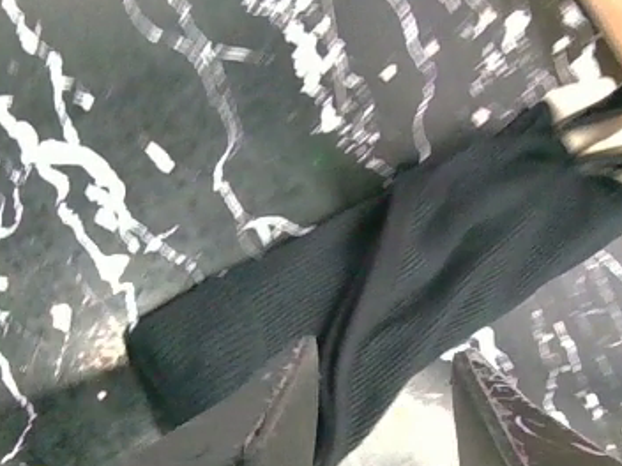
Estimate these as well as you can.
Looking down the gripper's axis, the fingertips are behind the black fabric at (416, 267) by 3.6 in.
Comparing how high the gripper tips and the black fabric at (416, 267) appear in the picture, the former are lower.
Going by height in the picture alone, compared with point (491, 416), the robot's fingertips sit higher.
